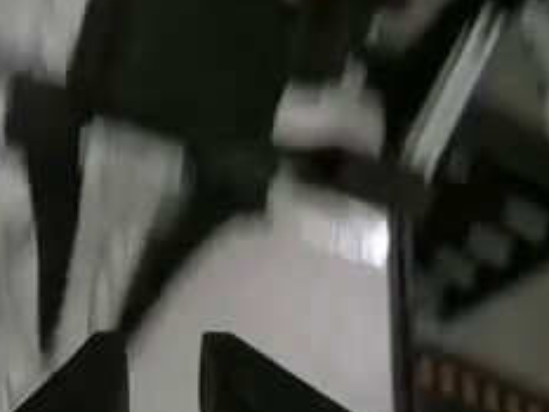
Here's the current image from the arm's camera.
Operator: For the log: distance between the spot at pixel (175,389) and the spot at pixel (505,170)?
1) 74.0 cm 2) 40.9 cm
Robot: 2) 40.9 cm
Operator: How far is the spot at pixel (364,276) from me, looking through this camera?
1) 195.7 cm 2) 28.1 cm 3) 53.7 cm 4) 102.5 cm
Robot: 3) 53.7 cm
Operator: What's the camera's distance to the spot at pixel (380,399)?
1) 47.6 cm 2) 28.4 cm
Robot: 1) 47.6 cm
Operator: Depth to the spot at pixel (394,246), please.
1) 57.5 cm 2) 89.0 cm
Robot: 1) 57.5 cm
